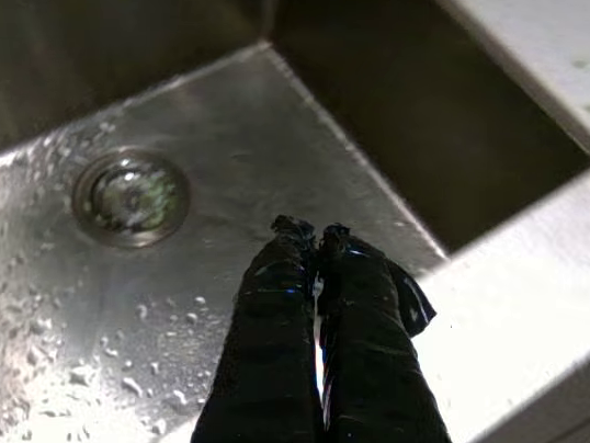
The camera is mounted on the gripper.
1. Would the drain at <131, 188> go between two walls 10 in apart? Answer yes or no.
yes
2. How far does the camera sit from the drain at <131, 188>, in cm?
approx. 72.2 cm
